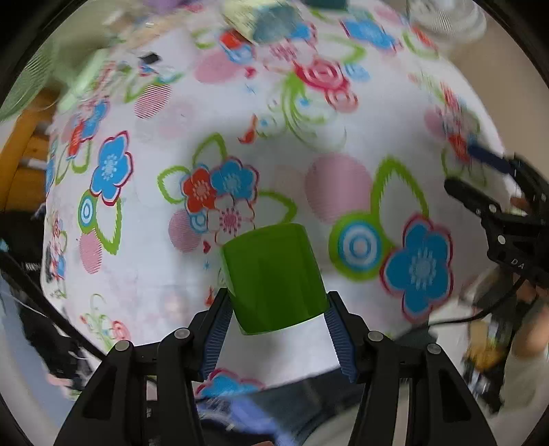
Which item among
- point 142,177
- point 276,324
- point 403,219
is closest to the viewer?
point 276,324

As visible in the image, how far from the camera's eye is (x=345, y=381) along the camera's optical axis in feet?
0.981

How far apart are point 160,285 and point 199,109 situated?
17.6 cm

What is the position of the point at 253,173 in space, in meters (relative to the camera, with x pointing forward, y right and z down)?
(0.166, -0.019, -0.054)

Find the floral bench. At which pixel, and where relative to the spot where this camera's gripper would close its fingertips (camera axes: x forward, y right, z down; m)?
(343, 191), offset (0.029, 0.053, -0.073)

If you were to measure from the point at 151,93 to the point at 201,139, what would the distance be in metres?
0.119

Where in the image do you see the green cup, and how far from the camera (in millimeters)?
(272, 280), 93 millimeters

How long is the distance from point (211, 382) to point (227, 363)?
0.115 feet

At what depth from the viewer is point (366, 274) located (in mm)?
158

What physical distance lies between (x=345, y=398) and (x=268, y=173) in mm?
389

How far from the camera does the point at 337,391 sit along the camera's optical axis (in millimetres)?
297

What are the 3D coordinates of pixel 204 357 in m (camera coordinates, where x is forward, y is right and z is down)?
(0.067, -0.027, 0.044)

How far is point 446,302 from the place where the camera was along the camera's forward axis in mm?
150

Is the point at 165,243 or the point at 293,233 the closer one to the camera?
the point at 293,233

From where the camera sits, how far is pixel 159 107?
6.85 inches

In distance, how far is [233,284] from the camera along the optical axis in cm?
10.0

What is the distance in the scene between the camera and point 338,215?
0.525 feet

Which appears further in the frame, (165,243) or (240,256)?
(165,243)

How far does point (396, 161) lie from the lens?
0.505 feet
